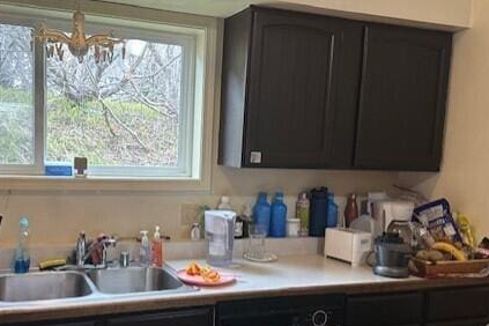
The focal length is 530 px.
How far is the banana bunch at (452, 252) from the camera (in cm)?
256.2
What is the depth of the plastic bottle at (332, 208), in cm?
292.2
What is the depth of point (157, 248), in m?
2.514
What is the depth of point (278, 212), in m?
2.828
